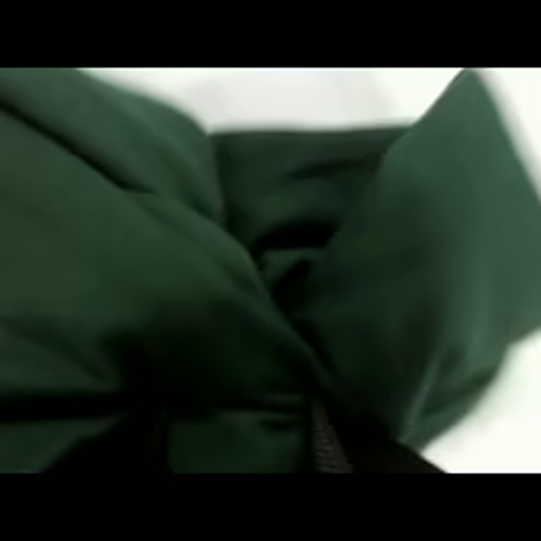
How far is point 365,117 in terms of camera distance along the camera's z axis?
231 millimetres

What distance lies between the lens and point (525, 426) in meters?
0.23

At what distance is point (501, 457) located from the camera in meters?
0.23

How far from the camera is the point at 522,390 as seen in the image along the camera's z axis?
22.9cm

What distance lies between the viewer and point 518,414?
0.23 m

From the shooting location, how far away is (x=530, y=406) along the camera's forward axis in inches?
9.02
